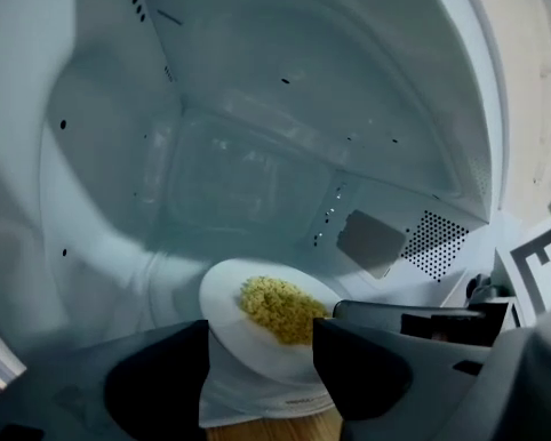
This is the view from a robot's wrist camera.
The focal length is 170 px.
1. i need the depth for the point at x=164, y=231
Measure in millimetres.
Its depth is about 209 mm.
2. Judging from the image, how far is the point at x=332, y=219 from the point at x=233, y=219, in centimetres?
Best guess: 17.5 cm.
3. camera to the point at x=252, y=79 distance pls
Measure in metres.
It's roughly 0.126 m from the lens.
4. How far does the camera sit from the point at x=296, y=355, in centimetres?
Roughly 11.3 cm from the viewpoint.
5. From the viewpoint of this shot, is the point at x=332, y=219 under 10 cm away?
no
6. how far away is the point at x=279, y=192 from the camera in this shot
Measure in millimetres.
About 304 mm from the camera.
